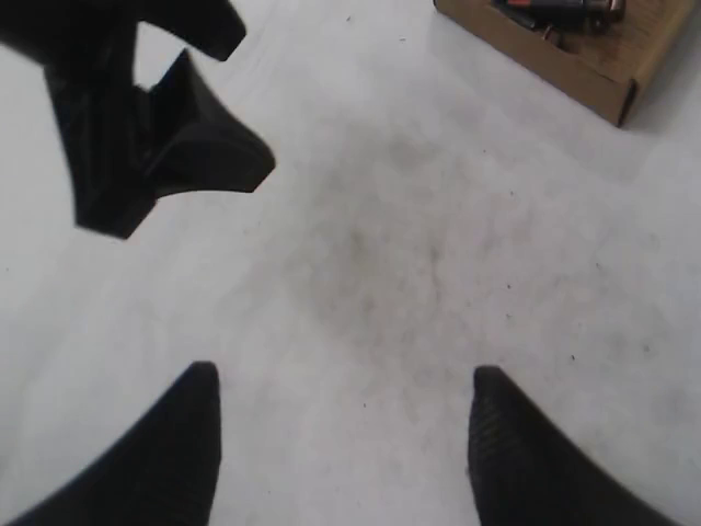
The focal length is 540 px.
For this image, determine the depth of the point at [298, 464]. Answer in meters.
0.304 meters, roughly.
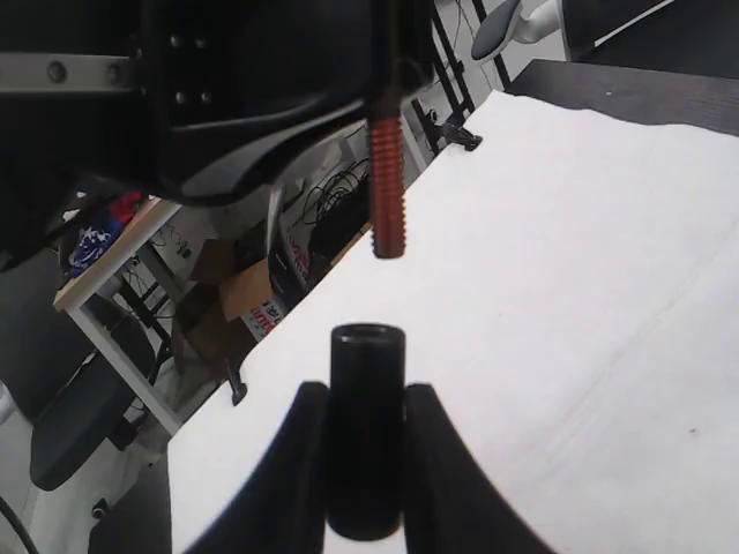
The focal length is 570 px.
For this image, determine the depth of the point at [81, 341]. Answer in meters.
1.636 meters, roughly.
